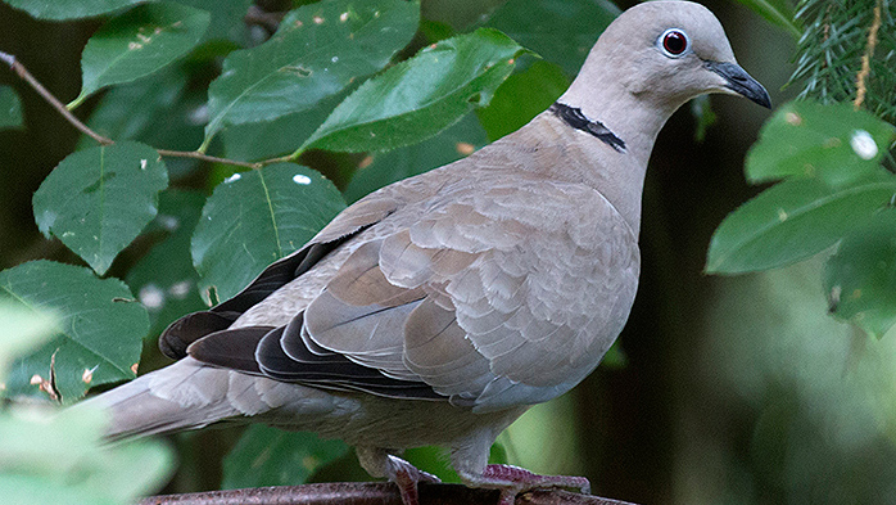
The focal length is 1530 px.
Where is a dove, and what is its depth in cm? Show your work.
Pixel: (453, 283)
Endpoints: (109, 437), (741, 72)
Span in pixels = √((741 - 109)² + (437 - 72)²) = 730 px
Physical span ≈ 24.6 cm
Depth = focal length × physical span / span in pixels = 1530 × 24.6 / 730 = 51.6 cm
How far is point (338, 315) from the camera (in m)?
0.492
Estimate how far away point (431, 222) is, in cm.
52.0
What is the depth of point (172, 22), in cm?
58.1
